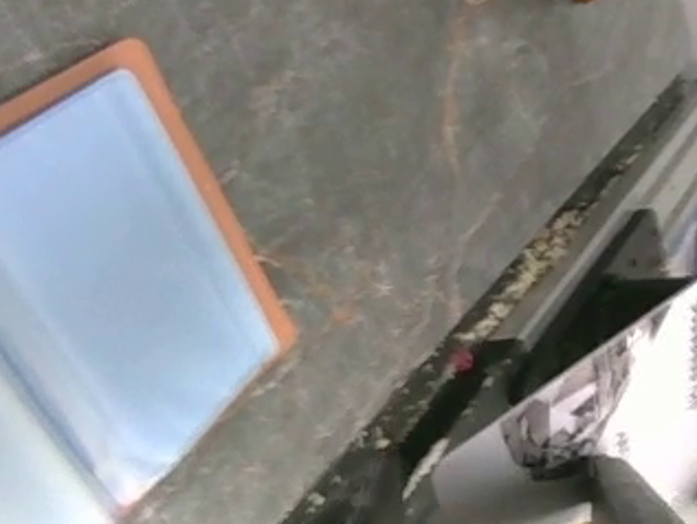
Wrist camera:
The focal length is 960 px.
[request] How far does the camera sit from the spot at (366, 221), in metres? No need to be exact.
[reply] 0.36 m
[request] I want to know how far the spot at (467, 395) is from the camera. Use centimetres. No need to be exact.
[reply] 41 cm
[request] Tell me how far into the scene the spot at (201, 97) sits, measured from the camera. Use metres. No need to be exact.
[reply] 0.31 m
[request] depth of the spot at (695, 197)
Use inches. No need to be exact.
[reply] 26 in
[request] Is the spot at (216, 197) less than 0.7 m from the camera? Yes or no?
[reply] yes
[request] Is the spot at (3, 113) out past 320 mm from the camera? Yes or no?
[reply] no
